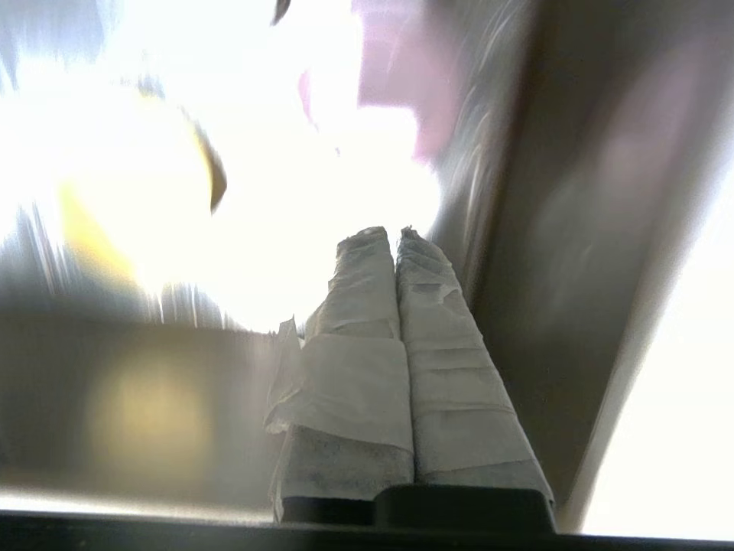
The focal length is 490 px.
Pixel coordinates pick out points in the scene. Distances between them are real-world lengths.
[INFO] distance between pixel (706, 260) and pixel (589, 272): 2.8in
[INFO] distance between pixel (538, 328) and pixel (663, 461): 3.9in
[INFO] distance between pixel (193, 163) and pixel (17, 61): 5.7in
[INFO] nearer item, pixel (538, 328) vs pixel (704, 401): pixel (704, 401)
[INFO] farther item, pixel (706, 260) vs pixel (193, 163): pixel (193, 163)
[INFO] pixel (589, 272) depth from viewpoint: 11.6in
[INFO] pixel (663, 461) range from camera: 10.5in
